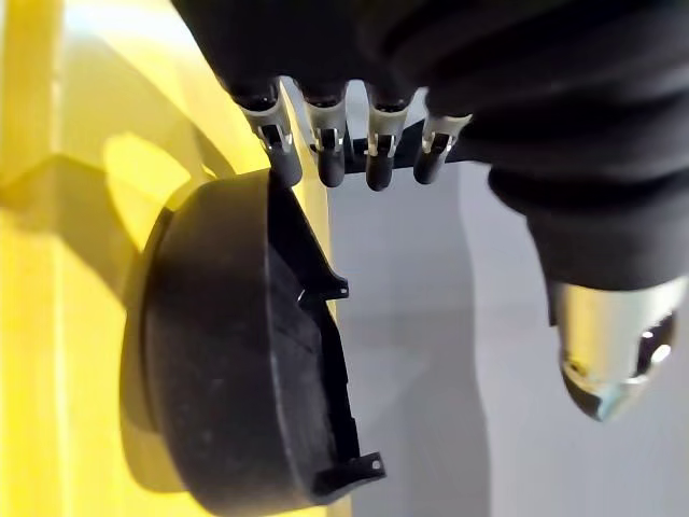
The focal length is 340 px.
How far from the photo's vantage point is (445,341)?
694 mm

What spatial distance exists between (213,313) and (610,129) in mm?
103

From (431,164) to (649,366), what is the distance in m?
0.14

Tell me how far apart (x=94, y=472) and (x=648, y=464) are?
880mm

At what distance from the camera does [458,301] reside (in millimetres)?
692

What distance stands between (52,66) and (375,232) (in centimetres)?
62.8

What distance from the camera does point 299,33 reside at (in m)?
0.07

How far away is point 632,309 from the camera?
0.09 meters

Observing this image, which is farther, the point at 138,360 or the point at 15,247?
the point at 138,360

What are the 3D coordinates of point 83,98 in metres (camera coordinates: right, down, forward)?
(-0.098, -0.065, 0.124)

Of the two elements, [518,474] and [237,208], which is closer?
[237,208]

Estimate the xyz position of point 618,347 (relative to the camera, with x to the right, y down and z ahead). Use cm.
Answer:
(8.4, 2.2, 10.8)

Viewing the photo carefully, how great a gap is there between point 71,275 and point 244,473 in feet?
0.29

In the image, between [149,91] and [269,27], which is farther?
[149,91]

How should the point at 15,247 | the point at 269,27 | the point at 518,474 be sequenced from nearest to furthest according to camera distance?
1. the point at 269,27
2. the point at 15,247
3. the point at 518,474

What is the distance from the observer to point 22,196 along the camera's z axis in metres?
0.10

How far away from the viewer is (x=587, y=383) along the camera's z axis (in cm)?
13.2

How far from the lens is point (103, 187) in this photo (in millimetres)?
132

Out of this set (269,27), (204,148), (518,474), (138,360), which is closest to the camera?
(269,27)

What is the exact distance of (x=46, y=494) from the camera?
0.10 meters

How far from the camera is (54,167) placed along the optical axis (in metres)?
0.11

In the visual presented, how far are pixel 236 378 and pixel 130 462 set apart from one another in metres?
0.07

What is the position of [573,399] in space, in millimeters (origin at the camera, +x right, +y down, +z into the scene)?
(97, 54, 150)
